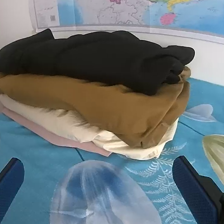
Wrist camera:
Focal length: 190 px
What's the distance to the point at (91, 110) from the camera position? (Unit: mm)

225 mm

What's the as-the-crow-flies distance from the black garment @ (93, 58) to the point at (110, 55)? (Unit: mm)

22 mm

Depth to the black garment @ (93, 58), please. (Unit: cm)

23.9 cm

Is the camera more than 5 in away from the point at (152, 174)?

yes

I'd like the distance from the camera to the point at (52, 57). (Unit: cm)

26.4 cm

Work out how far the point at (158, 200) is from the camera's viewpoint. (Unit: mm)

191 mm

